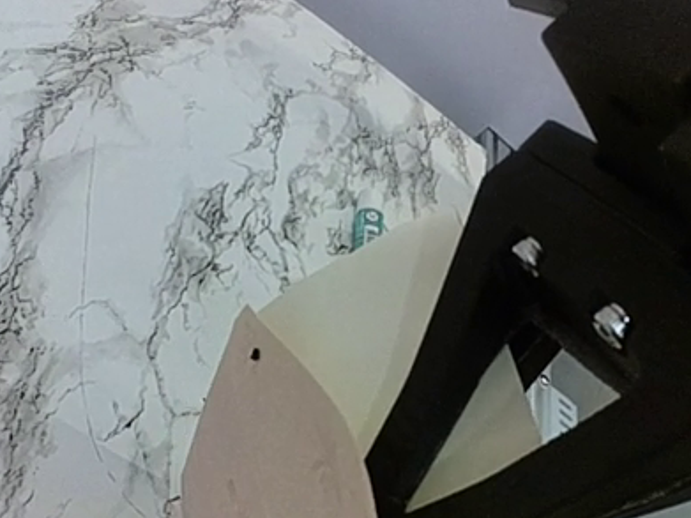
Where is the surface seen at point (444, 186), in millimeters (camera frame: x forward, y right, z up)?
(538, 90, 66)

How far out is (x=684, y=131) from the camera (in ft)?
0.188

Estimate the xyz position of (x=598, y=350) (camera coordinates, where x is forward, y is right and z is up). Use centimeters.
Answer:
(9.1, 4.1, -1.5)

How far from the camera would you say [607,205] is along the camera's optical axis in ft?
0.286

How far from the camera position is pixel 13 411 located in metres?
0.216

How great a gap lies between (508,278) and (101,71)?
0.337 m

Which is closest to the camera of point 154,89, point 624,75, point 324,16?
point 624,75

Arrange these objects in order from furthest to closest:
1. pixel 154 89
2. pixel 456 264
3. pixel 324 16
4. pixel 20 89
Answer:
1. pixel 324 16
2. pixel 154 89
3. pixel 20 89
4. pixel 456 264

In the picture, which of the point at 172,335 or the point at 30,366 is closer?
the point at 30,366

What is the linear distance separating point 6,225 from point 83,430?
0.108 metres

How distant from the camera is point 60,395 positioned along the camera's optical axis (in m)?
0.234

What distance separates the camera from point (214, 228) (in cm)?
34.1

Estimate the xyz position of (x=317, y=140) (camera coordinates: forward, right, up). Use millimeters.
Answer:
(455, -22, 91)

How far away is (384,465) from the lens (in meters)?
0.102

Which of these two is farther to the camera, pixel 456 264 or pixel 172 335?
pixel 172 335

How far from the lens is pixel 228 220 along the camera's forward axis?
35.2 centimetres

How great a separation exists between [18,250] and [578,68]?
0.262m

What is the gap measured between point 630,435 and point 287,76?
17.81 inches

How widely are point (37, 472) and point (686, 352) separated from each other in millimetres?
232

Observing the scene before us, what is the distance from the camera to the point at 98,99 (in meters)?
0.341

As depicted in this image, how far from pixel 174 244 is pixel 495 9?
0.463m

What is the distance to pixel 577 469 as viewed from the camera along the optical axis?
0.076 metres

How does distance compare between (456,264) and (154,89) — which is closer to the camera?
(456,264)
